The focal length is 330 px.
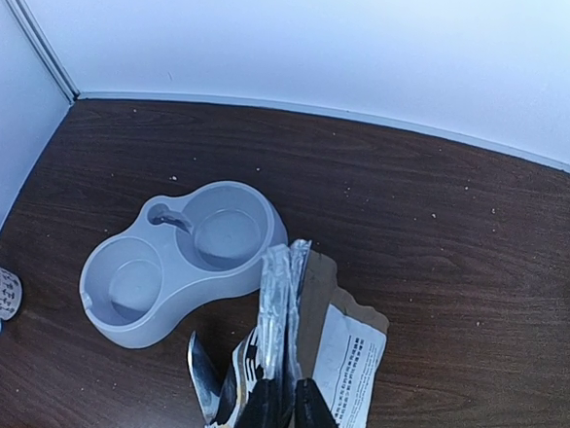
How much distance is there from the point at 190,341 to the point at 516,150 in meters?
0.648

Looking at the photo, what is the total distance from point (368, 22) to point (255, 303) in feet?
1.405

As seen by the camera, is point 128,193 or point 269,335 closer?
point 269,335

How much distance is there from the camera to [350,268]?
1.424ft

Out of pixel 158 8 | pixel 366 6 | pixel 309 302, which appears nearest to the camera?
pixel 309 302

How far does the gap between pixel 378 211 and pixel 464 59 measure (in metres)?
0.278

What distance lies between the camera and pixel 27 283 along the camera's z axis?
1.436 feet

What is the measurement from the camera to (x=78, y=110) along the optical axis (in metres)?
0.626

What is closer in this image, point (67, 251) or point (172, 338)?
point (172, 338)

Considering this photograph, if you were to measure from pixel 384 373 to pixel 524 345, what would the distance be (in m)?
0.220

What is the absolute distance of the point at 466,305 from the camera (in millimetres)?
398

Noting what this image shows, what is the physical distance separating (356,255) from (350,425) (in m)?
0.288

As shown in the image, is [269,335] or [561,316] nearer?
[269,335]

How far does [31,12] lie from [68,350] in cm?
67.3

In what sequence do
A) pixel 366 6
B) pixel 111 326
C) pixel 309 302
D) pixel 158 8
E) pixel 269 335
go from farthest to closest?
pixel 158 8 > pixel 366 6 > pixel 111 326 > pixel 309 302 > pixel 269 335

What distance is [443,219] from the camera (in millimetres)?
461

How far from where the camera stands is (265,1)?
42.3 centimetres

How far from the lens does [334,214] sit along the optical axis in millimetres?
473

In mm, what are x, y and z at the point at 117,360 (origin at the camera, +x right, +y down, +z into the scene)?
(-230, 201, 383)

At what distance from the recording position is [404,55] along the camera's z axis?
0.449 meters

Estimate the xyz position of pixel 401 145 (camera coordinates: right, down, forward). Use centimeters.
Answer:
(19.7, -11.6, 52.9)

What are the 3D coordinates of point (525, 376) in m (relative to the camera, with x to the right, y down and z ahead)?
(0.340, 0.229, 0.339)

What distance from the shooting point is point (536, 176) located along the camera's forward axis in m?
0.490
